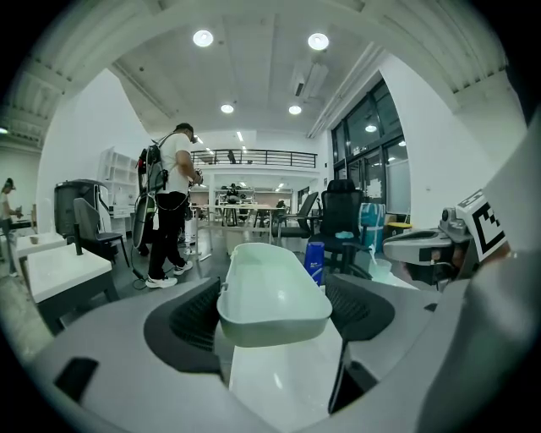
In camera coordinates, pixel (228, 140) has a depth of 598 centimetres.
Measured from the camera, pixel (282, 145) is 574 centimetres away.
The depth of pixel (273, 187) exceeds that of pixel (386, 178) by 426 centimetres.
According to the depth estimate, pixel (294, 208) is 698 centimetres from the camera.
